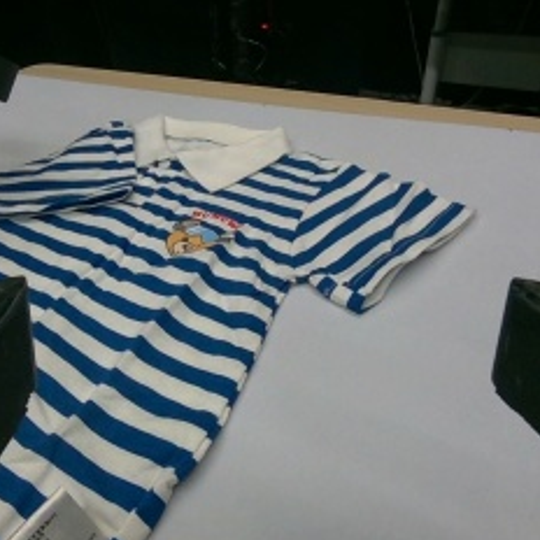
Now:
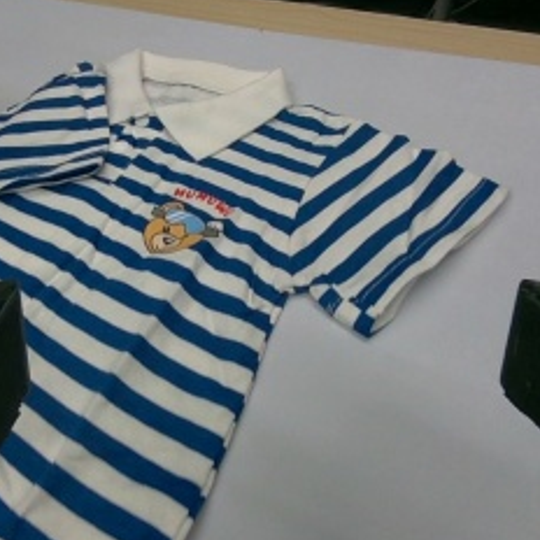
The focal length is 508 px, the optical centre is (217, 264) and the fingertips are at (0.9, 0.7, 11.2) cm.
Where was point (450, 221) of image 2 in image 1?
[427, 231]
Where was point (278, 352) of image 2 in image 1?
[282, 324]
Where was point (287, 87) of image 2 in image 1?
[287, 140]
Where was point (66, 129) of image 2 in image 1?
[99, 168]
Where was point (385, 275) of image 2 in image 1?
[372, 266]
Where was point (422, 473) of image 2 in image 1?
[409, 409]
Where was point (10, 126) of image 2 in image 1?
[52, 166]
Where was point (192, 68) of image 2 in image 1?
[206, 128]
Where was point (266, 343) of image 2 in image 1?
[273, 317]
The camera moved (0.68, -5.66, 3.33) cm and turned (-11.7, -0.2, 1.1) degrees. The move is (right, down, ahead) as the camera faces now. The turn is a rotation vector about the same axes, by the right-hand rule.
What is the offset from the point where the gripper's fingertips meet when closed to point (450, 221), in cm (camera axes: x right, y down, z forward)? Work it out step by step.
Match in image 1: (427, 231)
Lens distortion: small
Without the rotation = (427, 231) rotated by (11.7, 0.2, -1.1) degrees = (435, 120)
Disparity in y = 120 - 221 = -101 px
Pixels from centre = 120 - 264 = -144 px
Depth = (focal length × move down - pixels from centre × move ahead) / disparity = (508 × (-5.66) - (-144) × 3.33) / (-101) = (-2875.28 - (-479.52)) / (-101) = -2395.76 / (-101) = 23.7 cm
Right of the camera = (x - centre x) × depth / focal length = (450 - 217) × 23.7 / 508 = 10.9 cm
Down from the camera = (y - centre y) × depth / focal length = (221 - 264) × 23.7 / 508 = -2.0 cm
From the fingertips = (right, down, depth) - fingertips = (10.9, -2.0, 23.7) - (0.9, 0.7, 11.2) = (10.0, -2.7, 12.5) cm
Between the fingers? no
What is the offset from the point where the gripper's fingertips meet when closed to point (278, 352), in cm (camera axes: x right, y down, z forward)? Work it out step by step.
Match in image 1: (282, 324)
Lens distortion: small
Without the rotation = (282, 324) rotated by (11.7, 0.2, -1.1) degrees = (284, 219)
Disparity in y = 219 - 352 = -133 px
Pixels from centre = 219 - 264 = -45 px
Depth = (focal length × move down - pixels from centre × move ahead) / disparity = (508 × (-5.66) - (-45) × 3.33) / (-133) = (-2875.28 - (-149.85)) / (-133) = -2725.43 / (-133) = 20.5 cm
Right of the camera = (x - centre x) × depth / focal length = (278 - 217) × 20.5 / 508 = 2.5 cm
Down from the camera = (y - centre y) × depth / focal length = (352 - 264) × 20.5 / 508 = 3.6 cm
From the fingertips = (right, down, depth) - fingertips = (2.5, 3.6, 20.5) - (0.9, 0.7, 11.2) = (1.6, 2.9, 9.3) cm
Between the fingers? no
